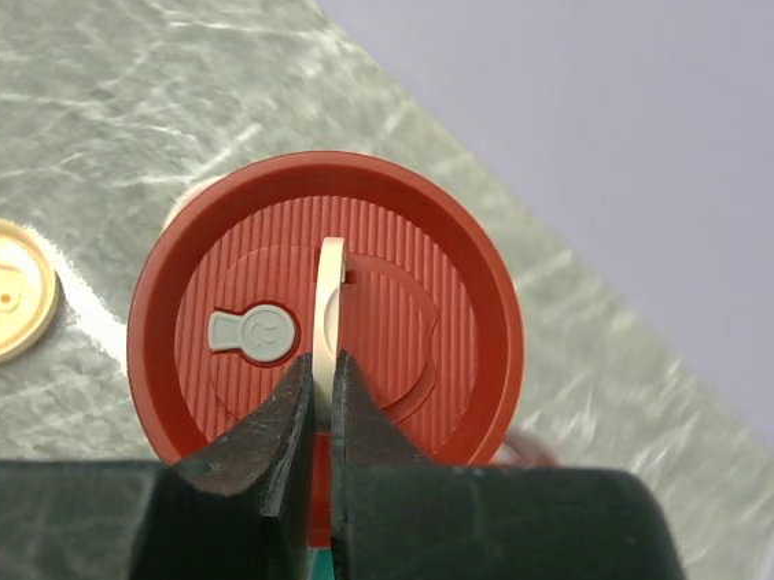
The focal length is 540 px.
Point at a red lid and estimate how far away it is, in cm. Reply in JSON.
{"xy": [431, 314], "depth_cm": 16.2}
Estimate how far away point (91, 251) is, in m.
0.444
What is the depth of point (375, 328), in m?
0.157
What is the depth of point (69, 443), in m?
0.391
